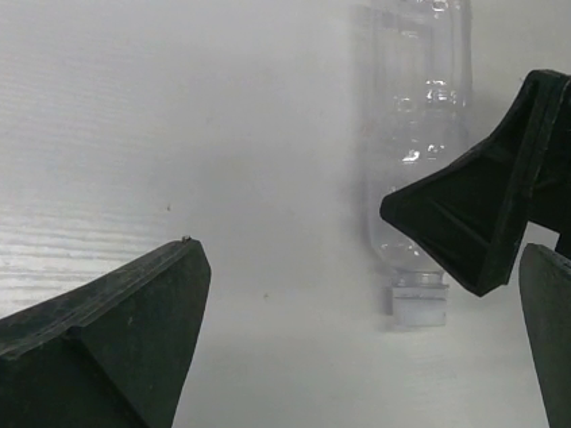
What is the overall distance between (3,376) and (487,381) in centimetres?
34.9

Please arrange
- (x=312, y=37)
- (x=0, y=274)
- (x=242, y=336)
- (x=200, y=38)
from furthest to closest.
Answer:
1. (x=312, y=37)
2. (x=200, y=38)
3. (x=242, y=336)
4. (x=0, y=274)

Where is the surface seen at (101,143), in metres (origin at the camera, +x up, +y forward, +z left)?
(0.036, 0.310, 0.090)

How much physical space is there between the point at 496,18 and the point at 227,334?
1.018 feet

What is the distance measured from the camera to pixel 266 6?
359 millimetres

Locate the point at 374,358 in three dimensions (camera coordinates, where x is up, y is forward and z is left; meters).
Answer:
(-0.085, 0.344, -0.053)

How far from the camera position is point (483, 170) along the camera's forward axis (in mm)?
245

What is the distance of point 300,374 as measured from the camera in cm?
32.6

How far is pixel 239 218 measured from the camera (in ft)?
1.080

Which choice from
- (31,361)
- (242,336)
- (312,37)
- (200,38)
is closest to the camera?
(31,361)

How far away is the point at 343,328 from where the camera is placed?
340 mm

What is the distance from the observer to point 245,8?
1.155ft

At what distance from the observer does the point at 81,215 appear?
0.986 feet

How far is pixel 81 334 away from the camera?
0.094 metres

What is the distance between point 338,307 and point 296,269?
34 mm

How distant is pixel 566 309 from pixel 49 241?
24.8 centimetres

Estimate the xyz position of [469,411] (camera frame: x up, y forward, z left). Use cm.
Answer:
(-12.5, 36.1, -11.6)

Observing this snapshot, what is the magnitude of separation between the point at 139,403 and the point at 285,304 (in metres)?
0.217

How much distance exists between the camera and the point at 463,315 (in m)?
0.372

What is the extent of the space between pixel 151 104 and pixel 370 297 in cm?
16.4

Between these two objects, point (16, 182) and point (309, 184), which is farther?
point (309, 184)

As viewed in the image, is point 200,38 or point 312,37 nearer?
point 200,38
